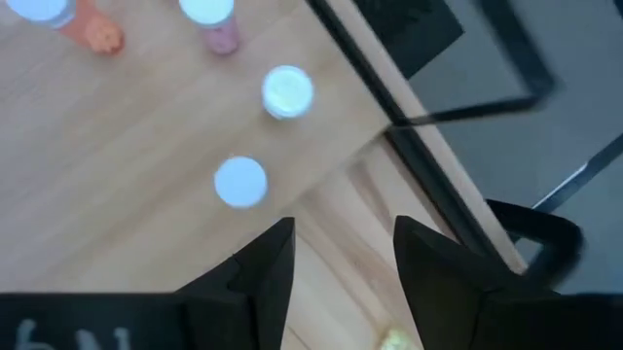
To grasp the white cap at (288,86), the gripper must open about 3 centimeters.
